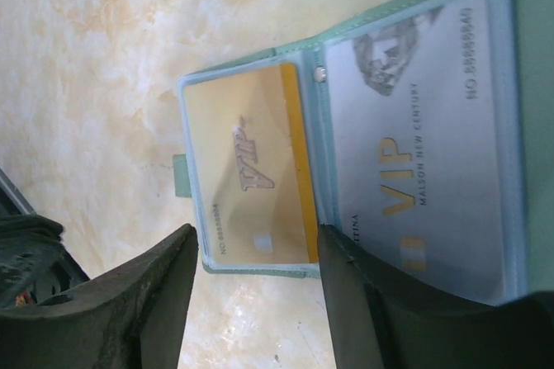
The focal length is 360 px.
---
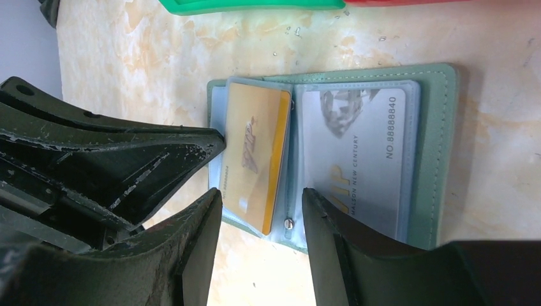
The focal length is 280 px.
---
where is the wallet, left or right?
right
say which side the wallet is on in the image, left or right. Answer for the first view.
right
